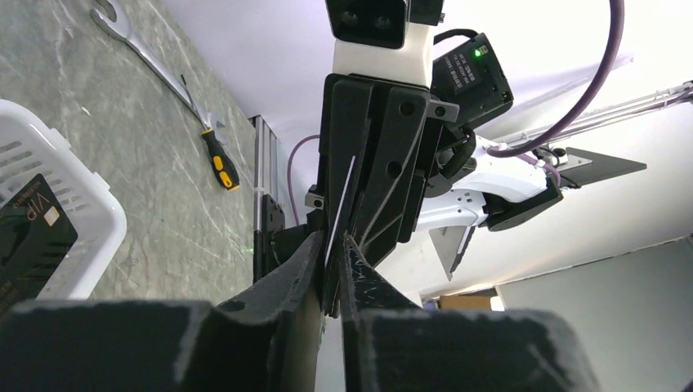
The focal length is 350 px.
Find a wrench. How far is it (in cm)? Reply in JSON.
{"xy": [111, 20], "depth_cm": 36.0}
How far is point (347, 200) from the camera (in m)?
0.187
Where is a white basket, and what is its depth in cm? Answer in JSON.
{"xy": [34, 149], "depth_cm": 21.1}
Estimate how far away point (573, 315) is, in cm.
240.2
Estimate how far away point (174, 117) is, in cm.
42.0
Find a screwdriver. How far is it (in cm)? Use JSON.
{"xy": [222, 165], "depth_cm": 46.7}
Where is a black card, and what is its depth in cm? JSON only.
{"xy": [37, 229], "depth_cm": 20.9}
